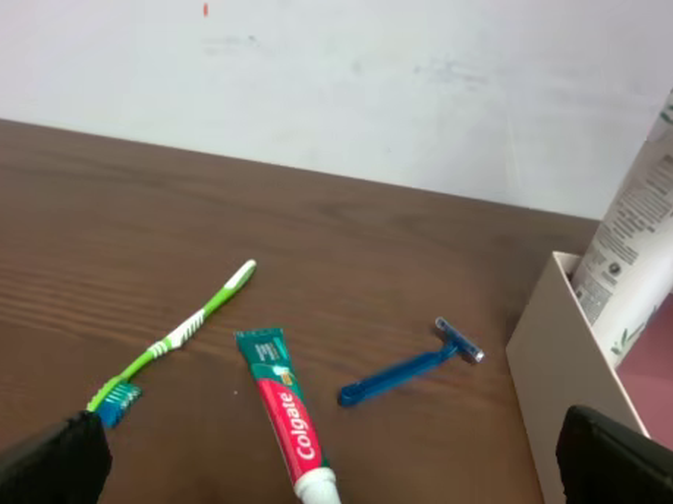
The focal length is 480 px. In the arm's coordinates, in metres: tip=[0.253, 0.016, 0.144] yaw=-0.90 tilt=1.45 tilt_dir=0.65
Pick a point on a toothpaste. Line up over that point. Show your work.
Toothpaste: pixel (286, 425)
Where the gripper would land: below the picture
Error right in the picture ≈ 0.002 m
Error up in the picture ≈ 0.111 m
Picture right, in the arm's axes = (cos(yaw), sin(yaw)) = (cos(-0.90), sin(-0.90)) = (0.622, -0.783)
Picture up, in the arm's axes = (-sin(yaw), cos(yaw)) = (0.783, 0.622)
Move = error right × picture right + error up × picture up = 0.002 × (0.622, -0.783) + 0.111 × (0.783, 0.622) = (0.088, 0.067) m
Target = tip + move = (0.253, 0.016) + (0.088, 0.067) = (0.341, 0.083) m
Distance to move = √(0.088² + 0.067²) = 0.111 m
Lined up before moving (within 0.02 m)? 0.111 ≥ 0.02, so no
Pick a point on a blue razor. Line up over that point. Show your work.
Blue razor: pixel (406, 372)
Where the gripper would land: below the picture
Error right in the picture ≈ 0.083 m
Error up in the picture ≈ 0.173 m
Picture right, in the arm's axes = (cos(yaw), sin(yaw)) = (cos(-0.90), sin(-0.90)) = (0.622, -0.783)
Picture up, in the arm's axes = (-sin(yaw), cos(yaw)) = (0.783, 0.622)
Move = error right × picture right + error up × picture up = 0.083 × (0.622, -0.783) + 0.173 × (0.783, 0.622) = (0.187, 0.043) m
Target = tip + move = (0.253, 0.016) + (0.187, 0.043) = (0.440, 0.059) m
Distance to move = √(0.187² + 0.043²) = 0.192 m
Lined up before moving (within 0.02 m)? 0.192 ≥ 0.02, so no
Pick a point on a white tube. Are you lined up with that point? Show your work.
White tube: pixel (663, 198)
Where the gripper would land: below the picture
Error right in the picture ≈ 0.183 m
Error up in the picture ≈ 0.168 m
Picture right, in the arm's axes = (cos(yaw), sin(yaw)) = (cos(-0.90), sin(-0.90)) = (0.622, -0.783)
Picture up, in the arm's axes = (-sin(yaw), cos(yaw)) = (0.783, 0.622)
Move = error right × picture right + error up × picture up = 0.183 × (0.622, -0.783) + 0.168 × (0.783, 0.622) = (0.245, -0.039) m
Target = tip + move = (0.253, 0.016) + (0.245, -0.039) = (0.498, -0.023) m
Distance to move = √(0.245² + (-0.039)²) = 0.248 m
Lined up (within 0.02 m)? 0.248 ≥ 0.02, so no
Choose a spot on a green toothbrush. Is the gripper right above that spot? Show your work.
Green toothbrush: pixel (179, 340)
Where the gripper would land: below the picture
Error right in the picture ≈ -0.073 m
Error up in the picture ≈ 0.179 m
Picture right, in the arm's axes = (cos(yaw), sin(yaw)) = (cos(-0.90), sin(-0.90)) = (0.622, -0.783)
Picture up, in the arm's axes = (-sin(yaw), cos(yaw)) = (0.783, 0.622)
Move = error right × picture right + error up × picture up = -0.073 × (0.622, -0.783) + 0.179 × (0.783, 0.622) = (0.095, 0.168) m
Target = tip + move = (0.253, 0.016) + (0.095, 0.168) = (0.348, 0.184) m
Distance to move = √(0.095² + 0.168²) = 0.193 m
Lined up (within 0.02 m)? 0.193 ≥ 0.02, so no
